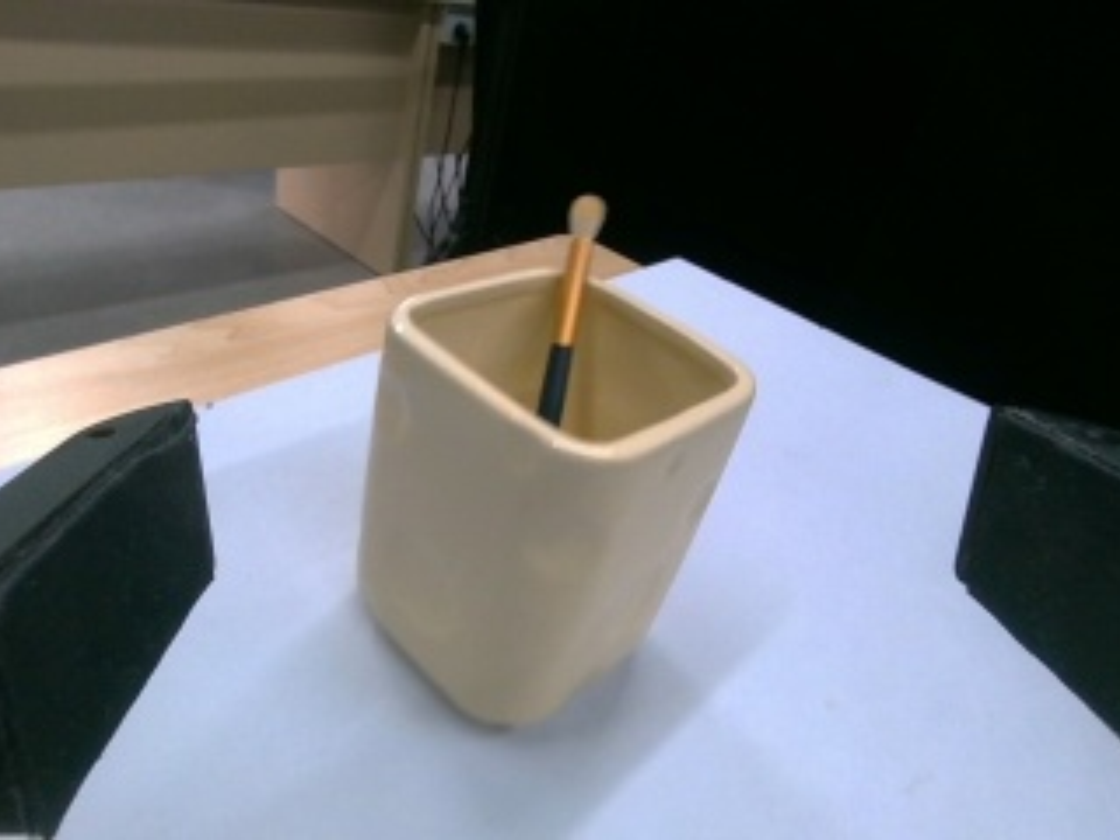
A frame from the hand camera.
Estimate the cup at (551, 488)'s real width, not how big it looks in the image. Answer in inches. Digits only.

4.0

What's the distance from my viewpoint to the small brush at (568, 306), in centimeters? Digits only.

23.6

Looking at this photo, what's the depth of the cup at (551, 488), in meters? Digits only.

0.173

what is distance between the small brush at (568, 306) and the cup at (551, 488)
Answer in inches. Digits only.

3.2

